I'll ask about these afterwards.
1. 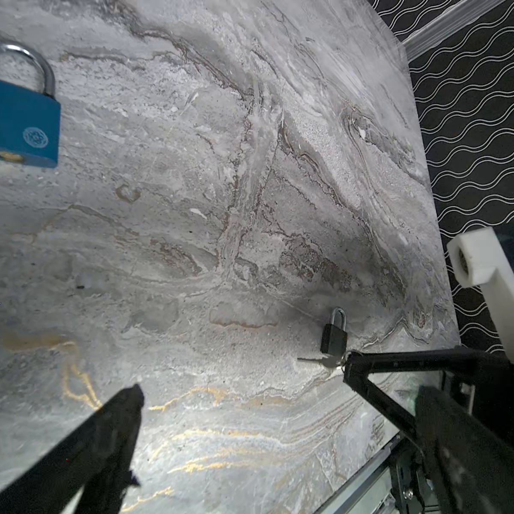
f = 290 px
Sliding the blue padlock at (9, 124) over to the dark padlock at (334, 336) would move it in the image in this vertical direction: down.
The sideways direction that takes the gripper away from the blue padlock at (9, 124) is right.
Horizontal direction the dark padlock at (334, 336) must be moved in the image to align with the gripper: left.
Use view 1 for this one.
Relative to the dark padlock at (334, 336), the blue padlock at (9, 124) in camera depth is closer.
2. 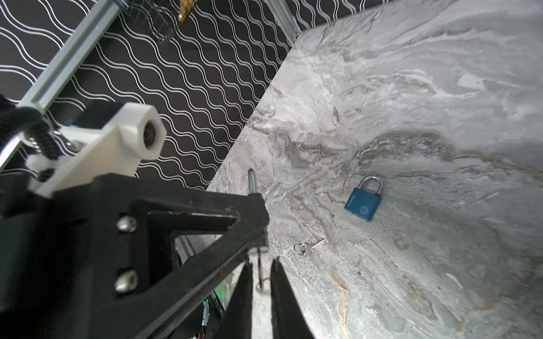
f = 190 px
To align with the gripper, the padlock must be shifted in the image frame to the left.
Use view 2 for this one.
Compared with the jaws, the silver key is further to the right in the image.
